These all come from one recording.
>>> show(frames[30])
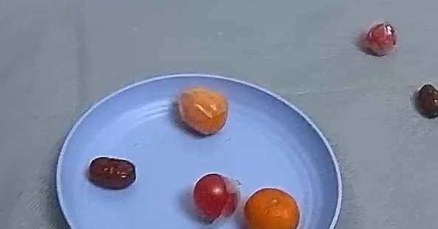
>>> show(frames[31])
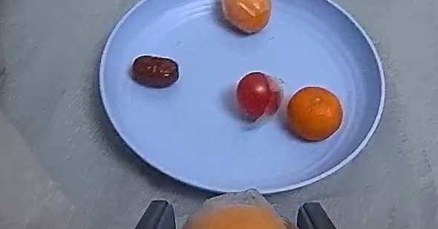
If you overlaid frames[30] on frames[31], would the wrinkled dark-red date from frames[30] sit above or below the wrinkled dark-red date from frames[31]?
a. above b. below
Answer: b
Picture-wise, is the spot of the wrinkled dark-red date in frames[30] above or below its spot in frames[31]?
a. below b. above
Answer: a
